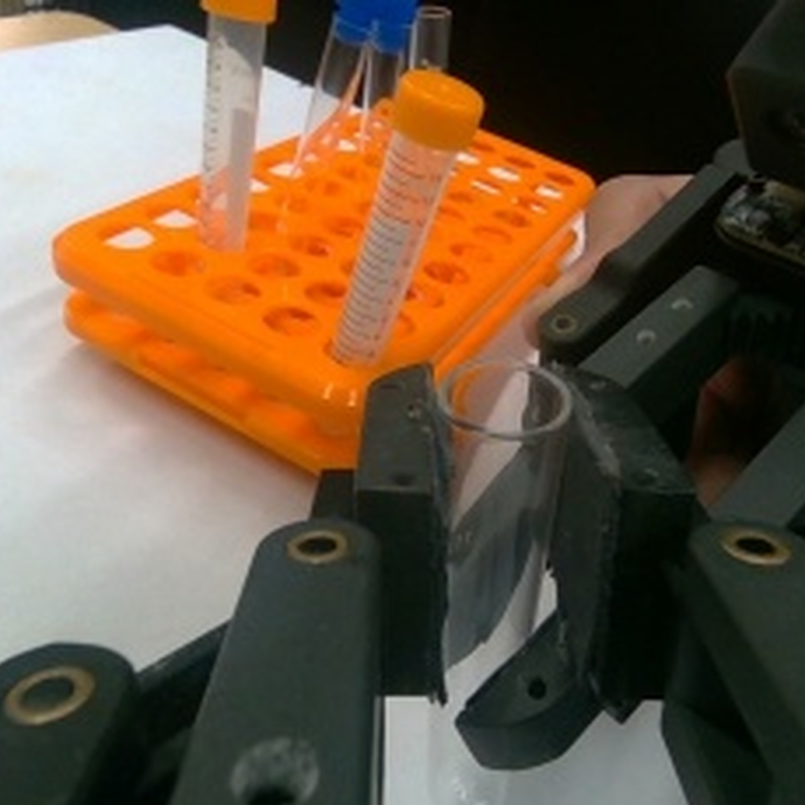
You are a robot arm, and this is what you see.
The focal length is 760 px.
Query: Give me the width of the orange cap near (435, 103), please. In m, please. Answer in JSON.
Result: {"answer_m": 0.020}
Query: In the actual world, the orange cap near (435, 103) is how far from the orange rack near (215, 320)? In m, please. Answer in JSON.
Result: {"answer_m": 0.094}
